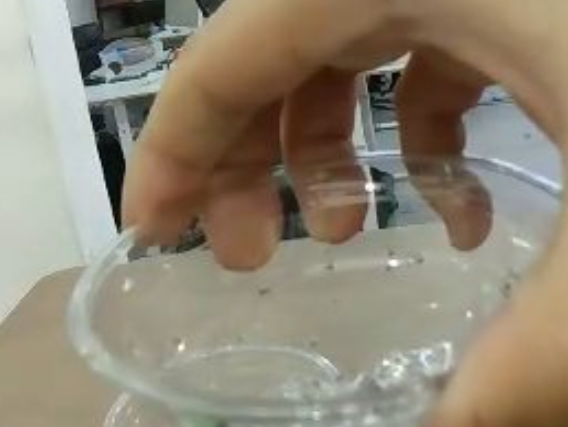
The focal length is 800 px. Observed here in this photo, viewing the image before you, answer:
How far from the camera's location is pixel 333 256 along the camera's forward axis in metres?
0.17

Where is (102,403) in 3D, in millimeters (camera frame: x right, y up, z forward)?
(-139, -146, 594)

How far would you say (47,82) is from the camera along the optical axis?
5.707ft

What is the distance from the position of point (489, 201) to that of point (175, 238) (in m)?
0.06

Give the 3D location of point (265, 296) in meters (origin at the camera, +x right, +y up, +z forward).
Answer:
(-0.004, -0.017, 0.164)

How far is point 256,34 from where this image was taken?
0.14 m

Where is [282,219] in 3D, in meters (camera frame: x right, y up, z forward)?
(0.000, -0.001, 0.166)

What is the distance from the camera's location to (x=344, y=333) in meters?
0.16

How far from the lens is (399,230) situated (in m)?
0.16

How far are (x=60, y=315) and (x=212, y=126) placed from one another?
664 mm

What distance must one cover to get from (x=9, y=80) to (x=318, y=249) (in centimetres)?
172.2

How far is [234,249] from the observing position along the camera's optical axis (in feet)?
0.53

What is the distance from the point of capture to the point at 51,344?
711mm

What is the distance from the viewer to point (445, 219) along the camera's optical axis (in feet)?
0.53

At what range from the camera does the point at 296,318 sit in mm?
164

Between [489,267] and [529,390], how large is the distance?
0.06 m
